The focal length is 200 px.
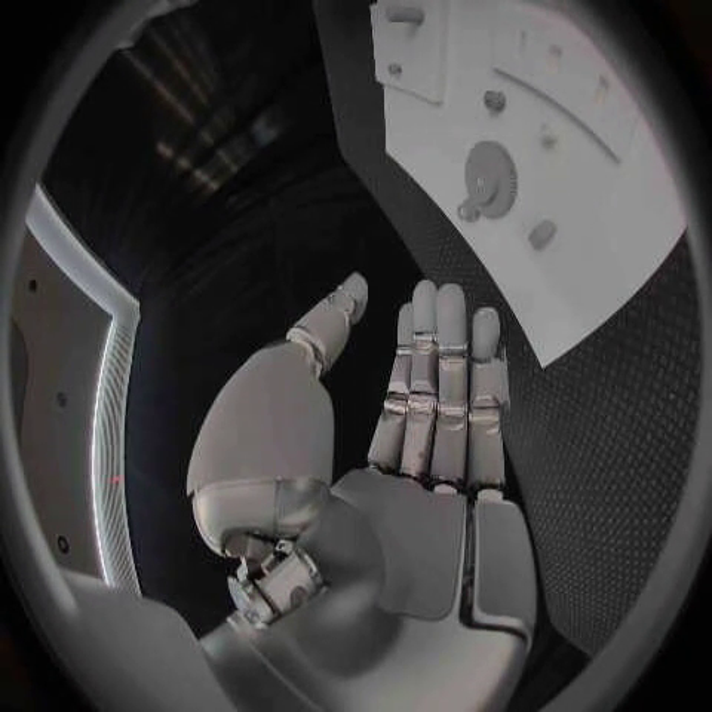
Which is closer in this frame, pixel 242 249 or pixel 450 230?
pixel 450 230

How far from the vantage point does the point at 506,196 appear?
0.127m

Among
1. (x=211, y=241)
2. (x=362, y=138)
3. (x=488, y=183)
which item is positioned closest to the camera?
(x=488, y=183)

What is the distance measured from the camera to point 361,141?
395 millimetres

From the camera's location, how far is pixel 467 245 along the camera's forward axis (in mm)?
229

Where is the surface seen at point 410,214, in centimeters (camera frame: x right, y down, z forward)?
(10.1, -22.5, 35.3)

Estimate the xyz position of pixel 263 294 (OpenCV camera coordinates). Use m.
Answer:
(-0.459, -0.240, 0.889)

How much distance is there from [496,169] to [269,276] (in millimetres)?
995

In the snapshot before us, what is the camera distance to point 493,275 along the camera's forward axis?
0.657 ft

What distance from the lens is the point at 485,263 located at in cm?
20.5

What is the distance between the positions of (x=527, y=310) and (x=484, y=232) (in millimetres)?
85

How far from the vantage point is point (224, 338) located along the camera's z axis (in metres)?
0.834

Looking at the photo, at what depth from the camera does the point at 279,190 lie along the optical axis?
1.165 metres

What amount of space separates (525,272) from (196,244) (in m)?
1.730

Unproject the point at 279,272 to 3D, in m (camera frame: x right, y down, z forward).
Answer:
(-0.383, -0.328, 0.899)

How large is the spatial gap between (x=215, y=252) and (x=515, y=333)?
59.34 inches

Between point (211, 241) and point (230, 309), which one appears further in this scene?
point (211, 241)

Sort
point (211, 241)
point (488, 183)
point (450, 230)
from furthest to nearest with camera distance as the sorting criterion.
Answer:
1. point (211, 241)
2. point (450, 230)
3. point (488, 183)

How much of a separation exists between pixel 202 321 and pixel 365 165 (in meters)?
1.010

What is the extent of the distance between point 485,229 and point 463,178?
0.054 meters

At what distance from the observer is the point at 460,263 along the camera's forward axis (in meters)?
0.262

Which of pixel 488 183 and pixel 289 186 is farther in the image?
pixel 289 186

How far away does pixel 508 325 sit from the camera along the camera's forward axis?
207mm
